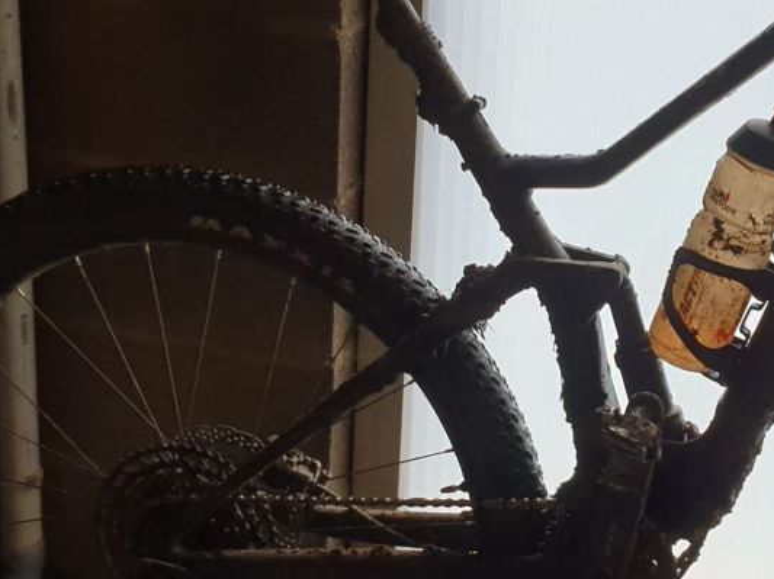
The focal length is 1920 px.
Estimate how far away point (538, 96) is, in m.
1.97
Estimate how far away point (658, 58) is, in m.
1.93
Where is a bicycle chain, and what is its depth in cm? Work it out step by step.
Position in the image: (369, 499)
Edge pixels: (166, 498), (555, 505)
Apparent size = sqrt((555 - 166)^2 + (505 - 498)^2) = 389 px
True size: about 34.8 cm
Distance = focal length * true size / apparent size = 1920 * 34.8 / 389 = 171.8 cm
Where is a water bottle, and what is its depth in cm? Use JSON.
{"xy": [728, 244], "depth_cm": 153.3}
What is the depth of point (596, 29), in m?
1.93
